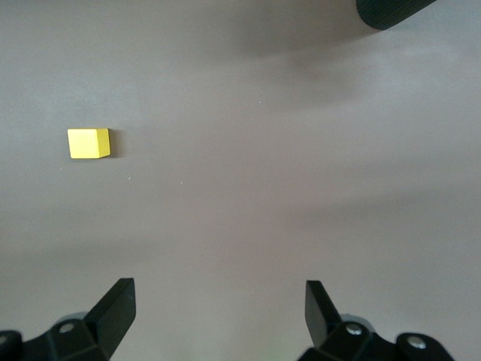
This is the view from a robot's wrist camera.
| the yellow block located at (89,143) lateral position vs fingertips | 247 millimetres to the left. |
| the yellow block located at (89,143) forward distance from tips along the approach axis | 344 millimetres. |
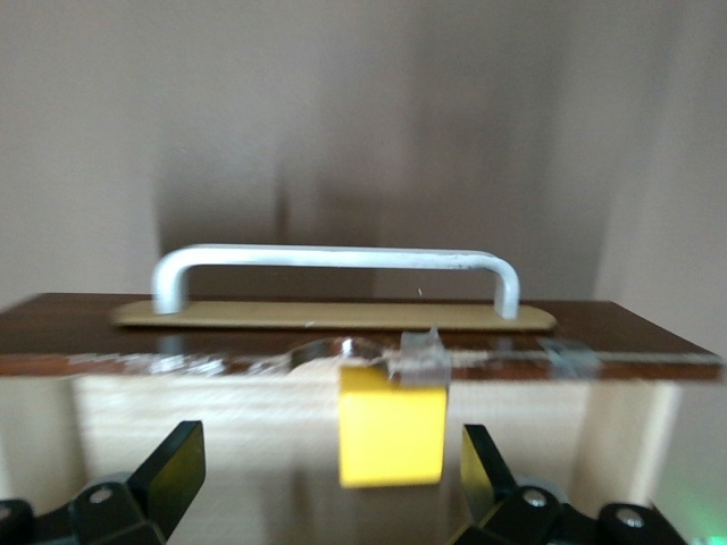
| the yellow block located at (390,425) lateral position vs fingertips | 23 millimetres to the right. |
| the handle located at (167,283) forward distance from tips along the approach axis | 42 millimetres. |
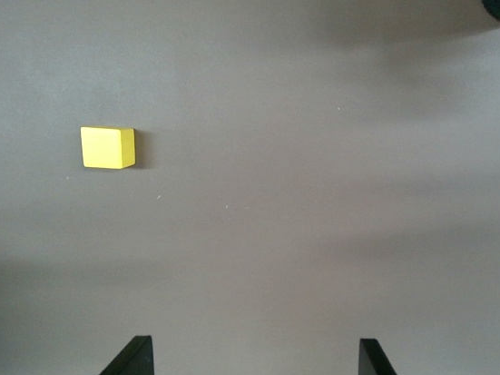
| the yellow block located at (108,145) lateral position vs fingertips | 207 millimetres to the left. |
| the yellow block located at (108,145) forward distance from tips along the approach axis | 295 millimetres. |
